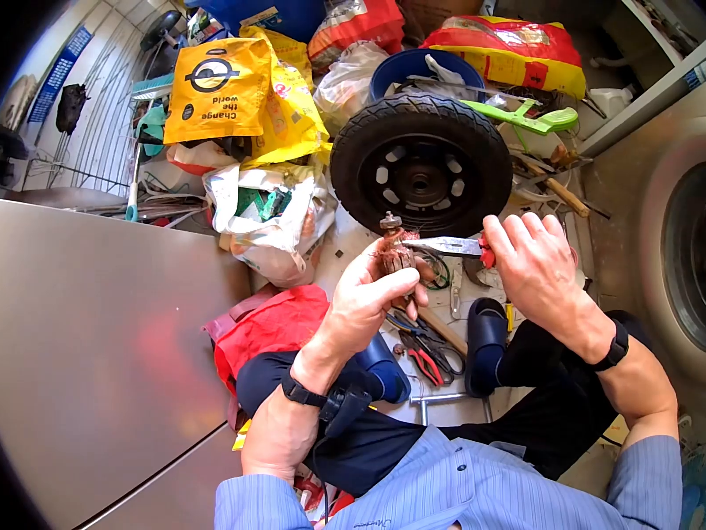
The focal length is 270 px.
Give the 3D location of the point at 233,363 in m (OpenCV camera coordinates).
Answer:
(-0.208, 0.166, 0.413)

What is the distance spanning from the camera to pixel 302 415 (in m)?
0.28

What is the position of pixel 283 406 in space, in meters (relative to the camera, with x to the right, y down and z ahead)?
(-0.087, 0.167, 0.285)

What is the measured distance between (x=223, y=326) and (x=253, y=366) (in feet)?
0.65

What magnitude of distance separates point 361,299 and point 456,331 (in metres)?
0.56

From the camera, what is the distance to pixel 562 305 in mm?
218

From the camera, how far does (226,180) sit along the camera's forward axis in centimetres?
61.5

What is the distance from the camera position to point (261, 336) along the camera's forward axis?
1.676ft

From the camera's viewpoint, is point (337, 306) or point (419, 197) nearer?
point (337, 306)

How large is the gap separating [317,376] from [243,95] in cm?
63.7

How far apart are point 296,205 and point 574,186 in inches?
31.45

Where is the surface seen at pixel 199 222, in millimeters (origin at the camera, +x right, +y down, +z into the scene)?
(-543, -151, 837)

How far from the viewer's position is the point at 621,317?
0.26 m

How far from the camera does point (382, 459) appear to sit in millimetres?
362

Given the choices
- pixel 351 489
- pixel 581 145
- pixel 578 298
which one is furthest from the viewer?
pixel 581 145

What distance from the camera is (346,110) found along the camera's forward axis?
2.029 ft

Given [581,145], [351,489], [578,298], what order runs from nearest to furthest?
[578,298], [351,489], [581,145]

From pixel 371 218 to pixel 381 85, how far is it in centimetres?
33.9

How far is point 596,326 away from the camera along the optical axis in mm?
199

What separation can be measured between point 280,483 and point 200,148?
0.74 m

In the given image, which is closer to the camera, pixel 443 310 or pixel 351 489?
pixel 351 489

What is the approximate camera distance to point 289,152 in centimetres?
63.3

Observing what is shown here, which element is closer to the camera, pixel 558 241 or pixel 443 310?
pixel 558 241
